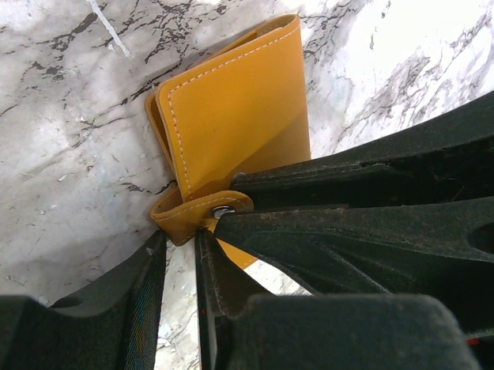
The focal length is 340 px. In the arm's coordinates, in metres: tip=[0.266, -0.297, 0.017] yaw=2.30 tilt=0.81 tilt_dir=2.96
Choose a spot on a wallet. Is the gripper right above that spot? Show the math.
Wallet: at (227, 110)
Spot straight below the gripper: (180, 236)
Offset right in the picture ≈ 0.013 m
Offset up in the picture ≈ 0.055 m
Picture right, in the arm's axes = (cos(yaw), sin(yaw)) = (cos(2.30), sin(2.30)) = (-0.666, 0.746)
Picture up, in the arm's axes = (-sin(yaw), cos(yaw)) = (-0.746, -0.666)
Move = offset right * picture right + offset up * picture up = 0.013 * (-0.666, 0.746) + 0.055 * (-0.746, -0.666) = (-0.050, -0.027) m
Target = tip + move = (0.266, -0.297) + (-0.050, -0.027) = (0.216, -0.324) m
Length of the move = sqrt((-0.050)^2 + (-0.027)^2) = 0.057 m
Lined up (within 0.02 m)? 0.057 >= 0.02, so no
